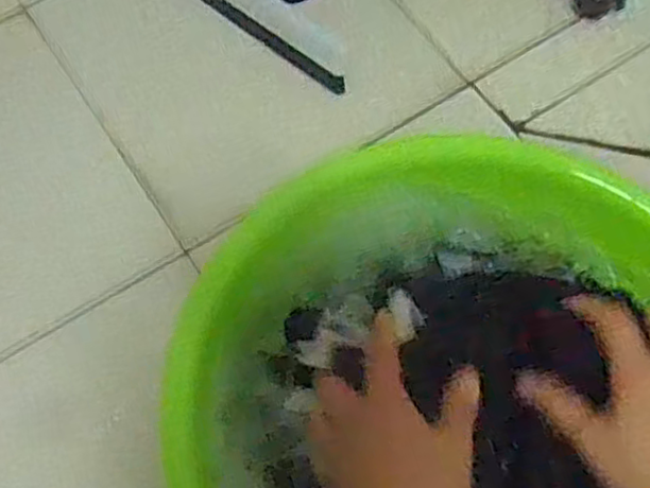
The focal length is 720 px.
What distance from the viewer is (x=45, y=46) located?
641 millimetres

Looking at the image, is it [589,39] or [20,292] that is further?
[589,39]

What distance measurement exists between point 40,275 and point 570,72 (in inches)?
19.69

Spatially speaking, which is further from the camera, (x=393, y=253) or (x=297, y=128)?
(x=297, y=128)

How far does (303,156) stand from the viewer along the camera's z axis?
2.068 ft

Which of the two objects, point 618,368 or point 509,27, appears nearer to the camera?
point 618,368

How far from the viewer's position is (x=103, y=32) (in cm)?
65.9

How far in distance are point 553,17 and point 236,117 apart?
1.001 ft

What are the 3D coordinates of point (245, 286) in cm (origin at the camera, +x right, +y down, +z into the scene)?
(-5.3, 2.8, 46.7)

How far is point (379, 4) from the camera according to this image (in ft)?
2.303

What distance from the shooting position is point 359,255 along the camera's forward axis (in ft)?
1.658

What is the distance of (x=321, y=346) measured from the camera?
44.4 centimetres

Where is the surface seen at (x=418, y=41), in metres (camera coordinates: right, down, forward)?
(0.081, -0.186, 0.694)

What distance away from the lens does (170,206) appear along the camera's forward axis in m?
0.603

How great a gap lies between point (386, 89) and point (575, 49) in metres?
0.174

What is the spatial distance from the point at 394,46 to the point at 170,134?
0.223 m

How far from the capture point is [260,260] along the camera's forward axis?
475 millimetres

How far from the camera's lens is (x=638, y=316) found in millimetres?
461

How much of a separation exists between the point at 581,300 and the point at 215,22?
1.344ft

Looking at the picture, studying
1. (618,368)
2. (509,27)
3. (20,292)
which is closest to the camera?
(618,368)

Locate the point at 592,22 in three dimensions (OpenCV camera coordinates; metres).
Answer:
(0.234, -0.199, 0.706)

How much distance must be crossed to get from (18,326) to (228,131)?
248 millimetres

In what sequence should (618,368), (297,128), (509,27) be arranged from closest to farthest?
(618,368) → (297,128) → (509,27)
